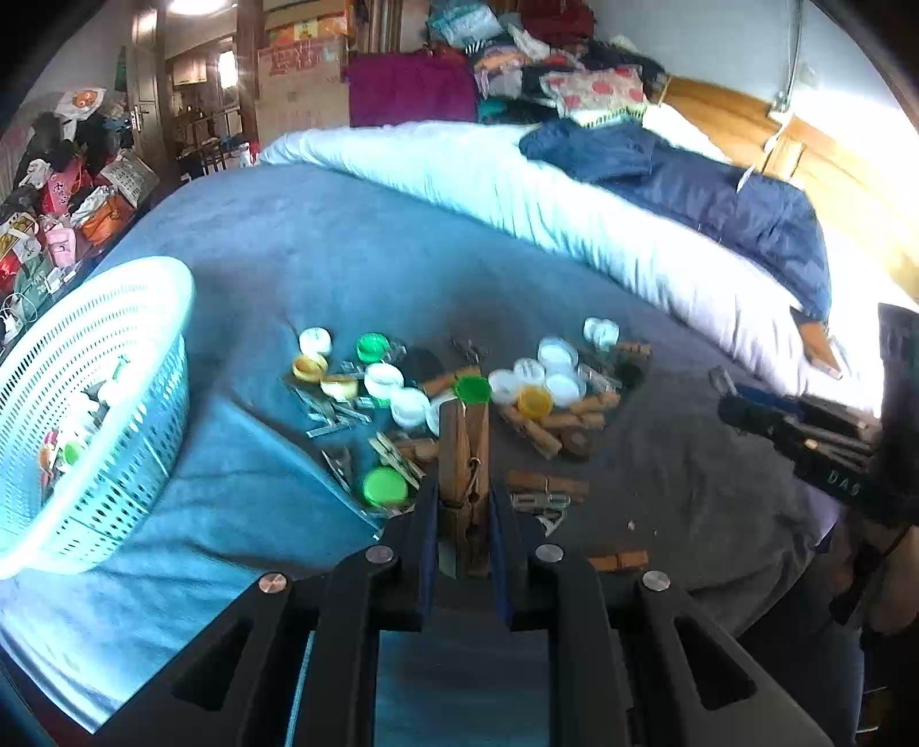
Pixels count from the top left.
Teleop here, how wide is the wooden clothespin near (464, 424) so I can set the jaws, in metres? 0.016 metres
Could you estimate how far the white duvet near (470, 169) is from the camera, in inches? 20.3 inches
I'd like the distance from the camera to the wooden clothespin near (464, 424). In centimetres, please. 11.4 centimetres
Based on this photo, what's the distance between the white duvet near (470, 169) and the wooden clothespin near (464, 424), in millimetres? 562 millimetres
